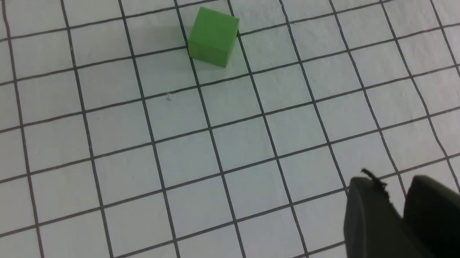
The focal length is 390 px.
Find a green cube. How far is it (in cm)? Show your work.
Position in the image: (213, 38)
Opposite edges: (205, 61), (220, 12)
Apparent size = √((220 - 205)² + (61 - 12)²) = 51 px
Real size ≈ 4.5 cm
Distance = focal length · real size / apparent size = 390 · 4.5 / 51 = 34.4 cm
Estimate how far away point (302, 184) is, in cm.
33.0
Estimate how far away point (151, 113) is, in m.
0.335
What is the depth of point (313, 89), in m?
0.358
